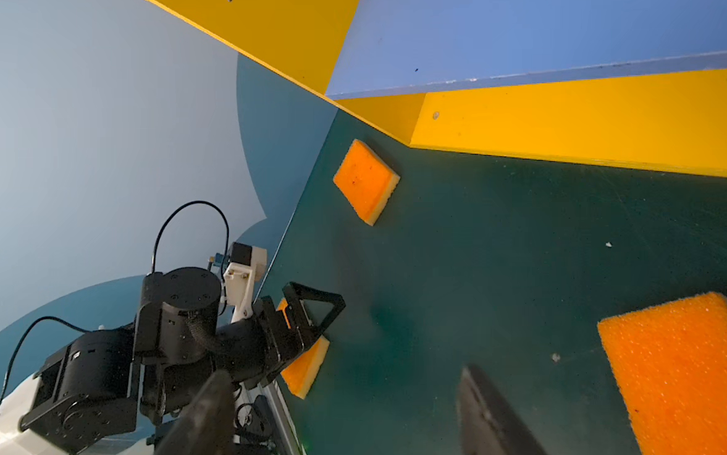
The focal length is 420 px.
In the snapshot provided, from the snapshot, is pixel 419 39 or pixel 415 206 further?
pixel 415 206

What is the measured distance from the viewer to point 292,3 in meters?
0.395

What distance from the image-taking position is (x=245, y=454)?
0.528 m

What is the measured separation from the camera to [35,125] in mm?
568

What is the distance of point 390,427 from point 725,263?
0.999ft

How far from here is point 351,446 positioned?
1.580 ft

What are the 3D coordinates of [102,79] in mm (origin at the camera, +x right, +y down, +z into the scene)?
(-400, -212, 585)

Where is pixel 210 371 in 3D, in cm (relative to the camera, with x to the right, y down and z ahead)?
(-14.2, 12.0, 40.1)

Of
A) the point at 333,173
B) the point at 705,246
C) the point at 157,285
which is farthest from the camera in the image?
the point at 333,173

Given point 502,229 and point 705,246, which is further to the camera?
point 502,229

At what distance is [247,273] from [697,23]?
0.445 m

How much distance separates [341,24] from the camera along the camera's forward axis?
1.412ft

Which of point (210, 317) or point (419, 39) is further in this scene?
point (210, 317)

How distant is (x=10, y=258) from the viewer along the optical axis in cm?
61.9

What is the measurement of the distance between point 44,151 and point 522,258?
2.174 ft

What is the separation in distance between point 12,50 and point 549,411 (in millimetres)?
740

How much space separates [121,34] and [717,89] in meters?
0.697

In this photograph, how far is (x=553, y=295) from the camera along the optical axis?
0.346 m

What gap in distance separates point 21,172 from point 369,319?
546mm

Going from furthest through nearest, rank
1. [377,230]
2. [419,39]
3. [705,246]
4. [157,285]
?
[377,230], [157,285], [419,39], [705,246]

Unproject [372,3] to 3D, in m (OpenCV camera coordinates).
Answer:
(0.010, -0.222, 0.409)

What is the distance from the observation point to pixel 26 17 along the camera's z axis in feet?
1.687

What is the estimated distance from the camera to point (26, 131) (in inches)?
22.27
